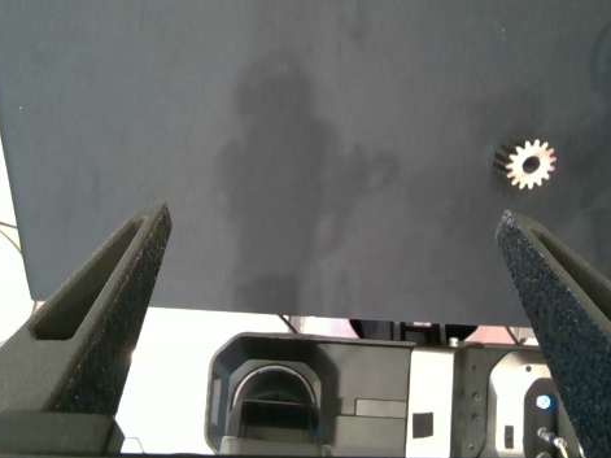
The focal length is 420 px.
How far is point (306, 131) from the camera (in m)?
0.362
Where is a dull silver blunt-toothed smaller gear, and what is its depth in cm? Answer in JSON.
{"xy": [526, 160], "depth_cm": 35.4}
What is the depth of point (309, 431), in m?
0.334
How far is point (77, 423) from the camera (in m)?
0.062
